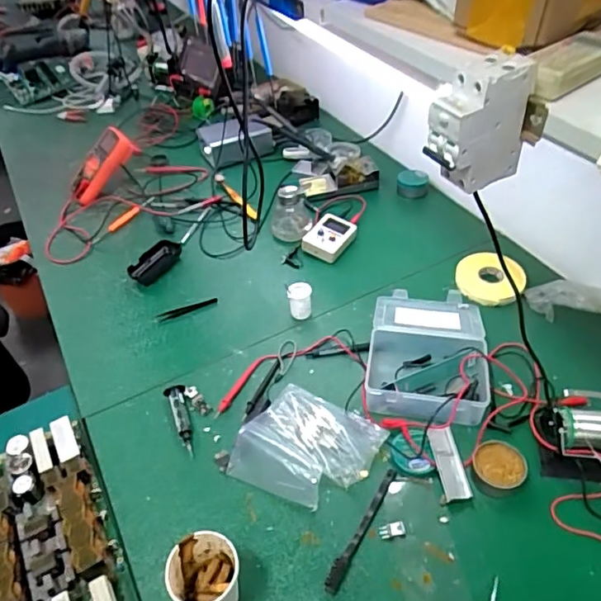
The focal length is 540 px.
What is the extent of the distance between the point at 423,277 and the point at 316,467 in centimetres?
42.5

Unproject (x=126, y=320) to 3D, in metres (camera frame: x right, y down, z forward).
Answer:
(-0.300, 0.035, 0.938)

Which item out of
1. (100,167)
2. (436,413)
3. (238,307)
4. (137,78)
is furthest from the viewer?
(137,78)

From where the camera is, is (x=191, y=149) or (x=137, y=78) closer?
(x=191, y=149)

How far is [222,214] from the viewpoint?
1.128m

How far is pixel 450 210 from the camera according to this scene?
1.078 metres

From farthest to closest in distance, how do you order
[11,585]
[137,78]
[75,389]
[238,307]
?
[137,78]
[238,307]
[75,389]
[11,585]

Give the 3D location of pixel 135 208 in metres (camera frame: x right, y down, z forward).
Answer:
(-0.340, -0.190, 1.121)

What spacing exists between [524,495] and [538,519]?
0.032 m

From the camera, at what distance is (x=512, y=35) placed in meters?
0.449

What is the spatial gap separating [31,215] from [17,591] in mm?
811

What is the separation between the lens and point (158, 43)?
1.540 meters

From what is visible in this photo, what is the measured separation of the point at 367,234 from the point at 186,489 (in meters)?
0.586

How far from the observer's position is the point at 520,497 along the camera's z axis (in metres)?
0.677

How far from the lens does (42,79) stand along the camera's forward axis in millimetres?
1575

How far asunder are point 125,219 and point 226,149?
291mm

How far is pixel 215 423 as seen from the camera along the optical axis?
0.770 metres

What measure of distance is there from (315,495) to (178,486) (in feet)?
0.600

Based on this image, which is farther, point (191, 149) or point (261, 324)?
point (191, 149)

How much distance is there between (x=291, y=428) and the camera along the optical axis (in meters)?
0.756

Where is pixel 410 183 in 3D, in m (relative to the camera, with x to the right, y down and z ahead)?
(0.230, -0.244, 1.133)

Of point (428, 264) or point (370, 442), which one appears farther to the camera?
point (428, 264)

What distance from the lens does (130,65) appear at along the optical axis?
164.5 cm
